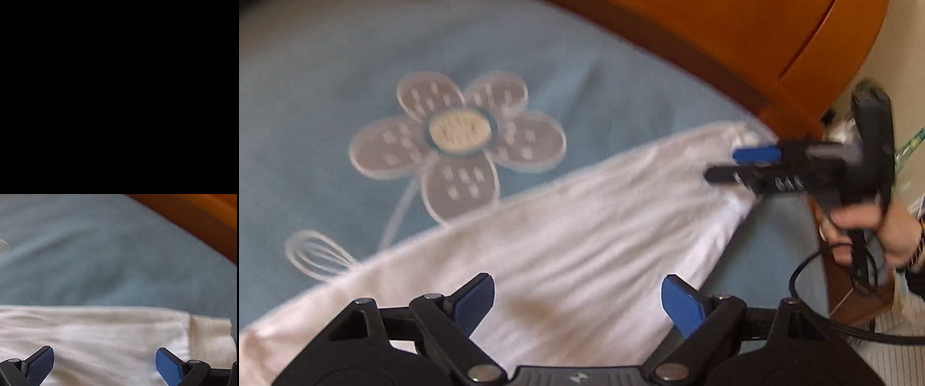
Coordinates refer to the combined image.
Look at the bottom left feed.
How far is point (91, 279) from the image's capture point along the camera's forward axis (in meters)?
0.218

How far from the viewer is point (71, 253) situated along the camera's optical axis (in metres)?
0.246

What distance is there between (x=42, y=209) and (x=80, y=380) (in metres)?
0.301

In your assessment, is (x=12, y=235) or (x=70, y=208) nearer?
(x=12, y=235)

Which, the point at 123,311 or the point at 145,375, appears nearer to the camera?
the point at 145,375

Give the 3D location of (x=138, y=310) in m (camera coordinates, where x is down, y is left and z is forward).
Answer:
(0.018, -0.017, 0.184)

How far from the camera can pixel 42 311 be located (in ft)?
0.614

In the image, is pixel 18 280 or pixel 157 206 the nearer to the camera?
pixel 18 280

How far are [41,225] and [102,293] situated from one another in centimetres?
16.9

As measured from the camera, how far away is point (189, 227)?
28.0 cm

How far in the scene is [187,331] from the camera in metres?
0.165

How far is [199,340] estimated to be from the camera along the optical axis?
155mm

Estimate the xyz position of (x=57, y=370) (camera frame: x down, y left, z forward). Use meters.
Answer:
(0.062, 0.047, 0.149)

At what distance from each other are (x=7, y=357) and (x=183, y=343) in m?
0.147

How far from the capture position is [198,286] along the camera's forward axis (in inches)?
8.36

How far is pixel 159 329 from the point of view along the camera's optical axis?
17.2 centimetres

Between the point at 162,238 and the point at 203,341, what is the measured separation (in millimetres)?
155

